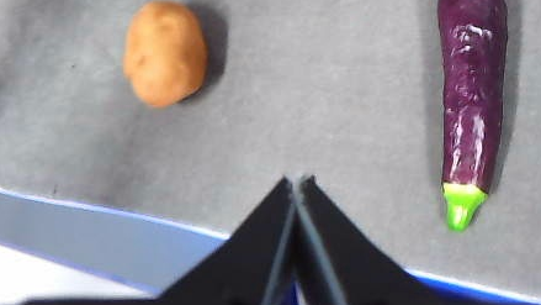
The dark purple oblong vegetable lies at roughly 14 inches from the camera.
The orange-brown potato lies at roughly 17 inches from the camera.
